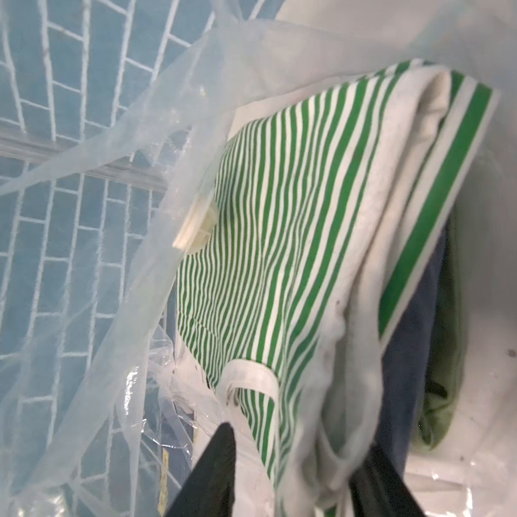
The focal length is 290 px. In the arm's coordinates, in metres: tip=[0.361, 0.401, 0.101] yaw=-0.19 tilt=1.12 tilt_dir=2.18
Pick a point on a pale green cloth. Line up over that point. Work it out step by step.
Pale green cloth: pixel (444, 358)
Going straight down, the gripper lands at: (418, 403)
Gap right in the picture ≈ 0.012 m
Gap up in the picture ≈ 0.019 m
Picture right, in the arm's axes = (cos(yaw), sin(yaw)) = (cos(-0.19), sin(-0.19)) = (0.982, -0.189)
Picture up, in the arm's axes = (-sin(yaw), cos(yaw)) = (0.189, 0.982)
Move = gap right × picture right + gap up × picture up = 0.012 × (0.982, -0.189) + 0.019 × (0.189, 0.982) = (0.015, 0.016) m
Goal = tip + move = (0.361, 0.401) + (0.015, 0.016) = (0.376, 0.417) m
Distance to move = √(0.015² + 0.016²) = 0.022 m
Lined up before the move (within 0.02 m)? 0.022 ≥ 0.02, so no
